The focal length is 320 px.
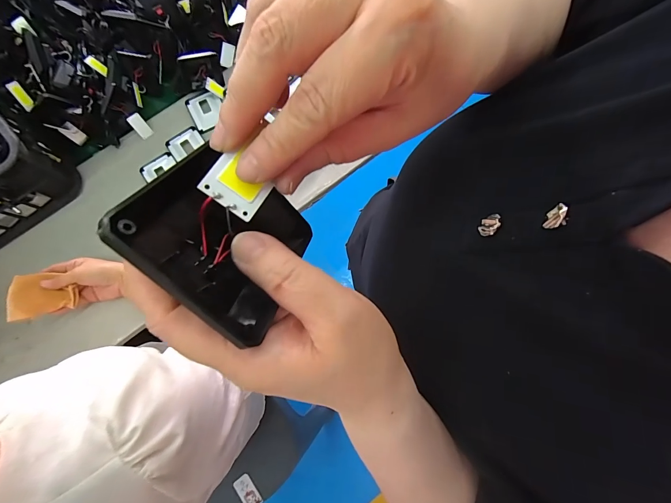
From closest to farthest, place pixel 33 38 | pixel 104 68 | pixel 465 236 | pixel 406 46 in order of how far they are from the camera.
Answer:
pixel 406 46 < pixel 465 236 < pixel 33 38 < pixel 104 68

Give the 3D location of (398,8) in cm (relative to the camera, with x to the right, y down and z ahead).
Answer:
(1.9, -7.3, 9.8)

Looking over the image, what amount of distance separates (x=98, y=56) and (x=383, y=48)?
82.5 centimetres

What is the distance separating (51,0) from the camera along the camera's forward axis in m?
0.681

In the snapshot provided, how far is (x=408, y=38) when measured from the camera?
0.337ft

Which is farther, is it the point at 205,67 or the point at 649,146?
the point at 205,67

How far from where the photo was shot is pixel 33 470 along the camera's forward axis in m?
0.263

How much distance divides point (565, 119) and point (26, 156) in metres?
0.720

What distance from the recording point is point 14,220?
1.959 ft

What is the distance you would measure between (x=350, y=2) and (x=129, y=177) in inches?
26.17

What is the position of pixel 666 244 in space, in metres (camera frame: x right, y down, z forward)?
(0.141, -0.003, 0.138)

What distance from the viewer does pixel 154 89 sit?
68.3cm

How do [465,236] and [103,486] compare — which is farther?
[103,486]

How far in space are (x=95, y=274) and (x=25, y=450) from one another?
323 millimetres

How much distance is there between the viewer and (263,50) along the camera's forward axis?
0.352 ft

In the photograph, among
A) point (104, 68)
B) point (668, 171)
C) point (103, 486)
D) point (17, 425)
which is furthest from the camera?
point (104, 68)

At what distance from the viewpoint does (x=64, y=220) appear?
59.6 cm

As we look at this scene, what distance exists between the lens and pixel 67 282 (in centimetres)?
54.4

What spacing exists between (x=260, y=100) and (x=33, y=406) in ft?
1.348

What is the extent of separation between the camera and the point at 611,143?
0.156 meters

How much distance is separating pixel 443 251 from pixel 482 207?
3.6 cm

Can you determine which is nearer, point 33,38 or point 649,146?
point 649,146

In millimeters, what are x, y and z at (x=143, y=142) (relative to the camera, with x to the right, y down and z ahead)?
(-387, -219, 654)
